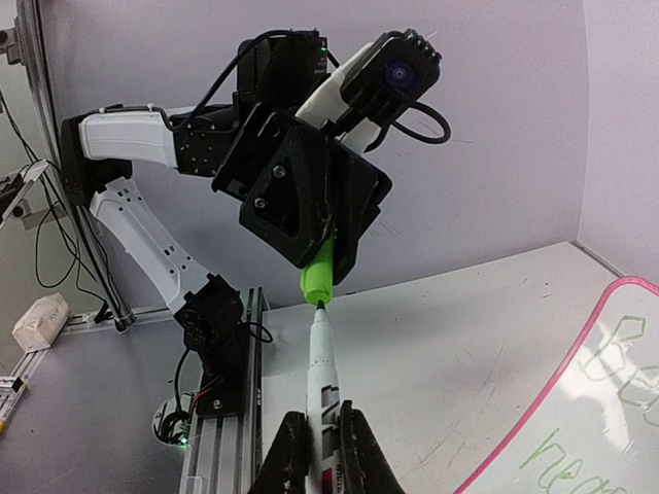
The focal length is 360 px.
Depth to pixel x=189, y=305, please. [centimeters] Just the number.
43.0
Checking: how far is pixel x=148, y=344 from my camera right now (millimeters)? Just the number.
618
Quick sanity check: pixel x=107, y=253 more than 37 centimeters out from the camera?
yes
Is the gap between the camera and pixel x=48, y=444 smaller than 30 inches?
yes
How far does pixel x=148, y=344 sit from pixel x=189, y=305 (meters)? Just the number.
0.276
